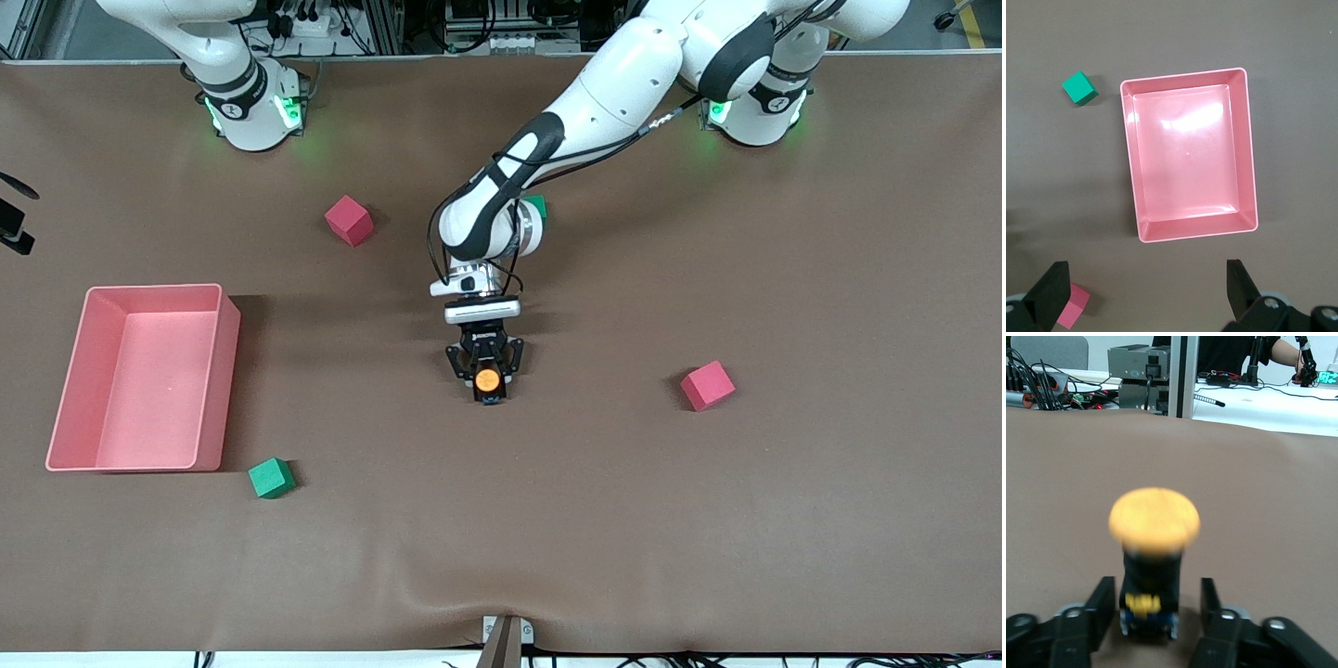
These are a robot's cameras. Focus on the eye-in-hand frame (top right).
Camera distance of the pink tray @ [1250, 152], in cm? roughly 53.3 centimetres
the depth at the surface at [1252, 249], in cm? roughly 63.8 centimetres
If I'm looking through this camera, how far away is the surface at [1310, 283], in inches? roughly 25.6 inches
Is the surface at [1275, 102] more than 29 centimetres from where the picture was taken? yes
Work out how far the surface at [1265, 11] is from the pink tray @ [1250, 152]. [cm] roughly 31.1 centimetres
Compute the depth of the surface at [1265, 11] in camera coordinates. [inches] roughly 22.6 inches
